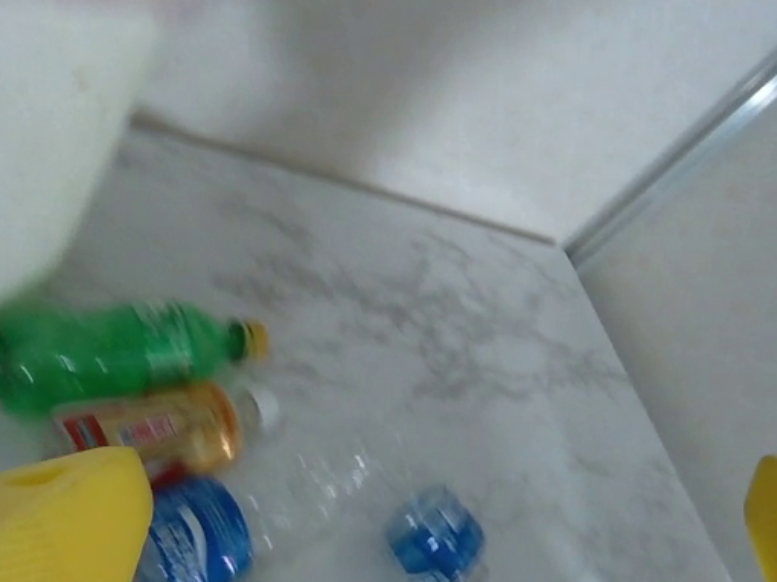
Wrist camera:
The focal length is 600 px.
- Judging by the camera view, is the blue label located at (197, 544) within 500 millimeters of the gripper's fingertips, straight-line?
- Yes
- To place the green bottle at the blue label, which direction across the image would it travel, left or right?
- Right
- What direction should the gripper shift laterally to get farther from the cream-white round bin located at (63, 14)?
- Right
